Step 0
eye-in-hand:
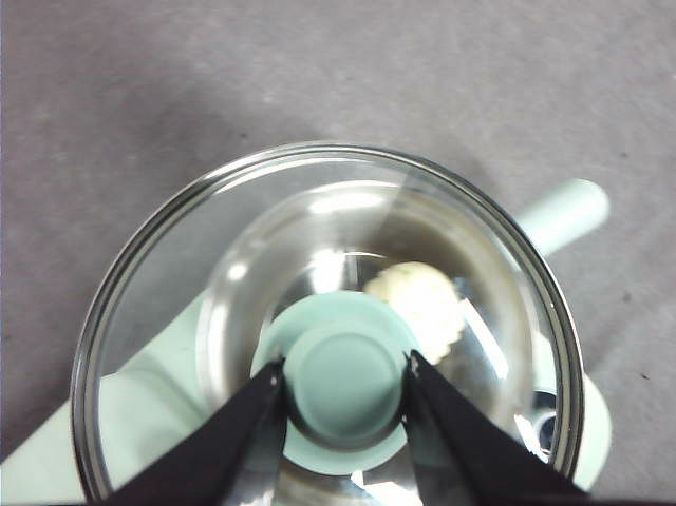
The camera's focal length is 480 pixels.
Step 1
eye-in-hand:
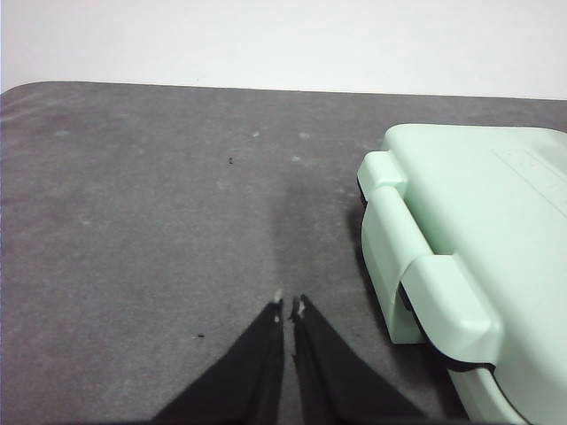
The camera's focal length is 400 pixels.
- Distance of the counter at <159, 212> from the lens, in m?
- 0.359 m
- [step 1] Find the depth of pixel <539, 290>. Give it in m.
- 0.176 m
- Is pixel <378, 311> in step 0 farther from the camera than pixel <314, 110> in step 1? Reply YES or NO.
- NO
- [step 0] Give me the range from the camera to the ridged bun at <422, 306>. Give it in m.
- 0.182 m
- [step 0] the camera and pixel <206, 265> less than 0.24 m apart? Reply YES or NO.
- NO
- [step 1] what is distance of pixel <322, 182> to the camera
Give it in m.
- 0.423 m
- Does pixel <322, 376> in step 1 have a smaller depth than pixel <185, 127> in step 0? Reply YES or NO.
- YES
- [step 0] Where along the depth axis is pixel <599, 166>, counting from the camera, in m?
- 0.413 m
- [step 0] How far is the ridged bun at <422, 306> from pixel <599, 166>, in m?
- 0.312 m
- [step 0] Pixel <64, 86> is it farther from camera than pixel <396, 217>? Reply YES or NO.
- YES
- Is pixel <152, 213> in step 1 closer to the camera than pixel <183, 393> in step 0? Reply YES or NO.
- NO
